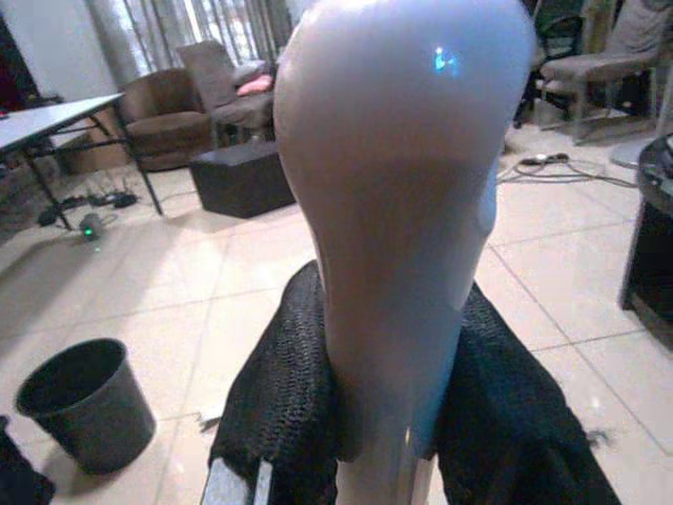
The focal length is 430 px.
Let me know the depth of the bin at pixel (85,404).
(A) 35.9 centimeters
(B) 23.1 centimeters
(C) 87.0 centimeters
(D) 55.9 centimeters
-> (C) 87.0 centimeters
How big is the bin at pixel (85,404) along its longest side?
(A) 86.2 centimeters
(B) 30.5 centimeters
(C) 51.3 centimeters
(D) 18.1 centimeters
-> (B) 30.5 centimeters
